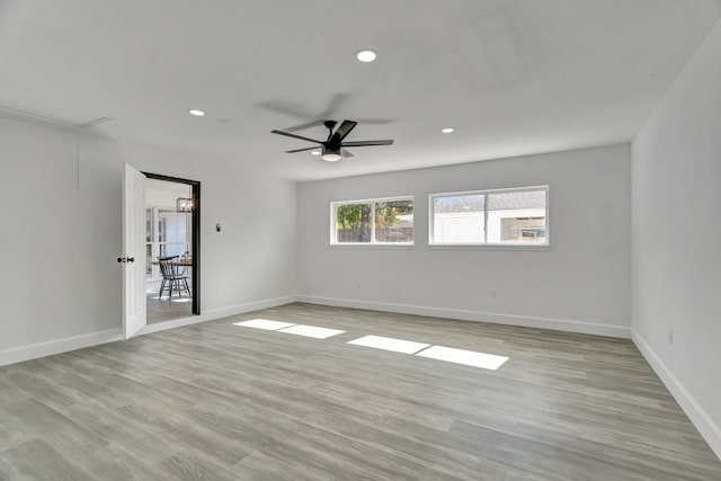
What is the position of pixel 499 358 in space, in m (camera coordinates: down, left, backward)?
(1.22, -1.44, -3.75)

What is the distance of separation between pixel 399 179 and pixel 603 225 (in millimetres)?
3070

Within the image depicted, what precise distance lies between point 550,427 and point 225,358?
119 inches

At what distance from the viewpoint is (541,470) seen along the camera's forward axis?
1.93 meters

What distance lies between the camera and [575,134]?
164 inches

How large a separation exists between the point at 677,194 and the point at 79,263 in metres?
5.88

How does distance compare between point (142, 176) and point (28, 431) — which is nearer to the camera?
point (28, 431)

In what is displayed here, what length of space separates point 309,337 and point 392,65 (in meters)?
3.37

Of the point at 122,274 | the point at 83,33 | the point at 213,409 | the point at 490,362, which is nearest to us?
the point at 83,33

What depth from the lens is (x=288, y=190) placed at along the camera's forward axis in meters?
7.30

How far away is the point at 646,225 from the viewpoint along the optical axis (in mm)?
3768

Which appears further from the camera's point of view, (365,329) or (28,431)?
(365,329)

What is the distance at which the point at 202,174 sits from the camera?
5.54 metres

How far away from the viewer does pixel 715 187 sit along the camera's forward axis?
209 centimetres

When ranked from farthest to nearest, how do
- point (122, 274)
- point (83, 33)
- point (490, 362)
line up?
point (122, 274), point (490, 362), point (83, 33)

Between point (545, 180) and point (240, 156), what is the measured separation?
170 inches

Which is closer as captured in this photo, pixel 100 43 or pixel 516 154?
pixel 100 43

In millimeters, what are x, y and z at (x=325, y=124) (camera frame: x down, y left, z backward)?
(-1173, 359, -3664)

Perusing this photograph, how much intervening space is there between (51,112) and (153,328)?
2.83 metres

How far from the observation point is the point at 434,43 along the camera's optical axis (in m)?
2.27

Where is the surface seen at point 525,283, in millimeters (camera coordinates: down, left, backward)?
(614, -2367, -5199)

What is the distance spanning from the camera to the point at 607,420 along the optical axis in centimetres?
246

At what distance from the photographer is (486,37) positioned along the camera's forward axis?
7.25 ft
